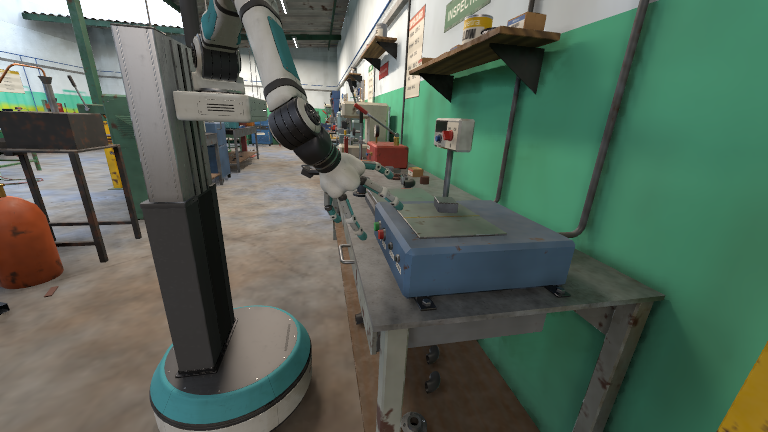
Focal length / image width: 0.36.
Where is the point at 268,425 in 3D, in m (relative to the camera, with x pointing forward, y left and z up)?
(1.083, 0.429, -0.778)

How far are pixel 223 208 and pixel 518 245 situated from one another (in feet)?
12.941

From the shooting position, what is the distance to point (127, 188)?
2620 millimetres

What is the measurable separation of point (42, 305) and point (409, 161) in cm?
262.0

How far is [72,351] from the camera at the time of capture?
1.480 metres

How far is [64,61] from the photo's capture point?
28.259ft

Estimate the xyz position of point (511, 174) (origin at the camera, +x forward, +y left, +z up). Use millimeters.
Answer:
(1144, -500, 163)

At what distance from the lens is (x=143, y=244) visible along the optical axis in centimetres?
267.1

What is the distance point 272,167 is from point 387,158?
546.0 cm

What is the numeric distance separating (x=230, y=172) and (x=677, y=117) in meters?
6.075

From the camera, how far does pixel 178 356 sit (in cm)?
104.7

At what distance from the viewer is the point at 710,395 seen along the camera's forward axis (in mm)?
568

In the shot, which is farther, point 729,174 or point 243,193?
point 243,193

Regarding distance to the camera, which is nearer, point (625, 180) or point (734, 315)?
point (734, 315)

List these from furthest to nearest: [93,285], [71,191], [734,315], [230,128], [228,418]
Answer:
[230,128] > [71,191] > [93,285] > [228,418] > [734,315]

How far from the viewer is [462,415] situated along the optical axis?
1037mm

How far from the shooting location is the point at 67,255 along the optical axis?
2.416m

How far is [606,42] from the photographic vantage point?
2.477ft

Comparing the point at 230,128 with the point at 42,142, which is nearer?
the point at 42,142

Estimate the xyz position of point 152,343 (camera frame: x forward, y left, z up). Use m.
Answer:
(1.553, 1.233, -0.679)

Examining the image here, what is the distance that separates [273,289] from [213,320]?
1.001m

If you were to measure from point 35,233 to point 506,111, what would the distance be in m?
2.979

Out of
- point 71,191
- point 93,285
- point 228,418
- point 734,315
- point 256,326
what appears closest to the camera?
point 734,315
